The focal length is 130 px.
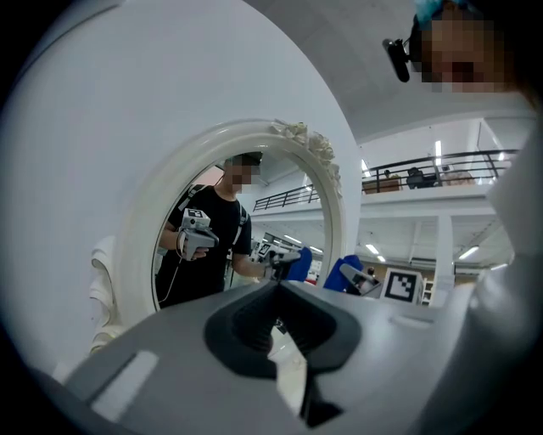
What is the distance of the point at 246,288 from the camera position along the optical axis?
0.293 feet

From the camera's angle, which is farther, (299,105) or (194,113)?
(299,105)

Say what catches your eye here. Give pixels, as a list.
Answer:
- mirror (213, 247)

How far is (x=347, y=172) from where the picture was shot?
0.542 m

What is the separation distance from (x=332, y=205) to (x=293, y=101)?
0.355 meters

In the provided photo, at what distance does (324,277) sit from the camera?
1.296 feet

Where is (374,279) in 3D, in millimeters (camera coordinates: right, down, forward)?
(205, 127, 210)

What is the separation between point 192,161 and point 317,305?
21.2 cm

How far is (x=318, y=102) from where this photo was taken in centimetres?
43.4

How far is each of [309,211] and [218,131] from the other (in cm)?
342.1

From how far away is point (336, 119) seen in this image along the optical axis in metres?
0.536

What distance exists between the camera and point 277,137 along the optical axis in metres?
0.245

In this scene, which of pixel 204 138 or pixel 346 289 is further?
pixel 346 289

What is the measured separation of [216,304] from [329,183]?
39.0cm

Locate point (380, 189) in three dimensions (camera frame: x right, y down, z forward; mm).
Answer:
(2335, -633, 2335)

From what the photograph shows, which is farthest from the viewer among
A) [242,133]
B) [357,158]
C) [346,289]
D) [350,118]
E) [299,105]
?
[350,118]

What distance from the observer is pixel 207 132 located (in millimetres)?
163

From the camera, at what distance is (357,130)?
2837 millimetres
